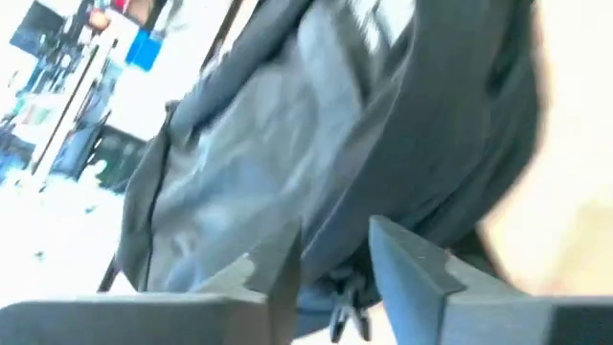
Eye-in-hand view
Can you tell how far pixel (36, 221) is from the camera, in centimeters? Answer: Roughly 228.1 cm.
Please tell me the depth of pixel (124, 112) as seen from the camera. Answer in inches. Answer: Close to 101.8 in.
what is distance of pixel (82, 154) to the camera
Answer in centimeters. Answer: 230.9 cm.
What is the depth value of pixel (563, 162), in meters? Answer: About 0.189 m from the camera.
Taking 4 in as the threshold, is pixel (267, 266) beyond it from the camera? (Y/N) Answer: N
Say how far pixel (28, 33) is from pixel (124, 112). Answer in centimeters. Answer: Estimated: 95.8 cm.
